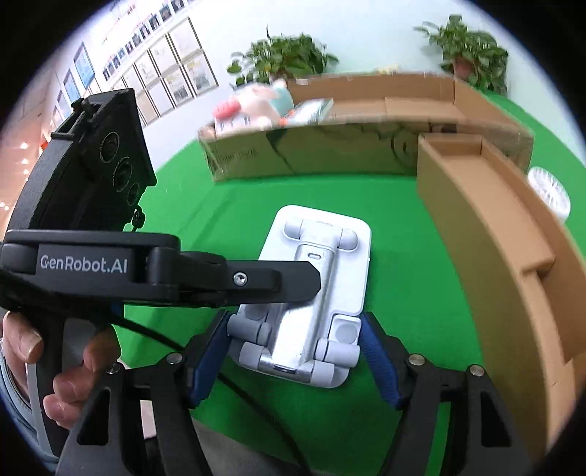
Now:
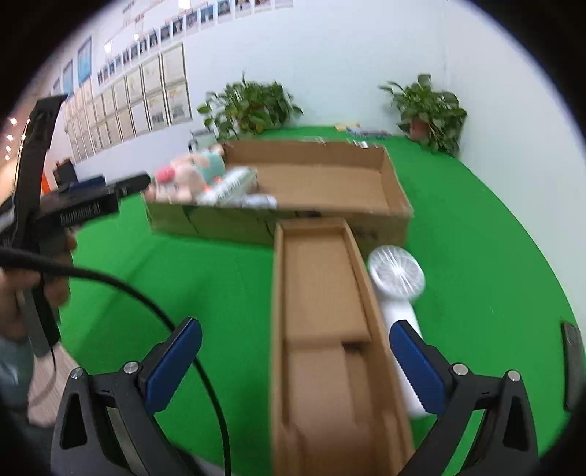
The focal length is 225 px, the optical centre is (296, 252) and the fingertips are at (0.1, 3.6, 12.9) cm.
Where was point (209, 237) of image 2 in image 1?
[302, 171]
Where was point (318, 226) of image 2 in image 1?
[456, 142]
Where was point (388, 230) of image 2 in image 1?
[517, 151]
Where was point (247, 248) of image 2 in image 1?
[360, 178]
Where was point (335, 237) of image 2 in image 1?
[474, 156]
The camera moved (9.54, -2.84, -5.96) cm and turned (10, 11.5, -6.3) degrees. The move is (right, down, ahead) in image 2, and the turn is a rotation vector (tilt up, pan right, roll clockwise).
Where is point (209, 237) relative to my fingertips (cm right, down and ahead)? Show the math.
In image 1: (302, 171)
Lens distortion: too large to triangulate
Depth: about 31.5 cm
Right of the camera: about -12.8 cm
Down from the camera: about -2.2 cm
Offset = (right, down, depth) - fingertips = (-12.8, -2.2, 31.5) - (0.1, 3.6, 12.9) = (-12.9, -5.8, 18.6) cm
Would closing now pinch that exact spot? no
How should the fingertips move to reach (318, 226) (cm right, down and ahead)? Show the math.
In image 1: (456, 142)
Lens distortion: too large to triangulate
Depth: about 24.2 cm
Right of the camera = (x - centre x) * depth / focal length = (318 - 296) * 24.2 / 225 = 2.4 cm
Down from the camera = (y - centre y) * depth / focal length = (226 - 252) * 24.2 / 225 = -2.8 cm
Offset = (right, down, depth) - fingertips = (2.4, -2.8, 24.2) - (0.1, 3.6, 12.9) = (2.3, -6.4, 11.3) cm
Would closing now pinch that exact spot? no
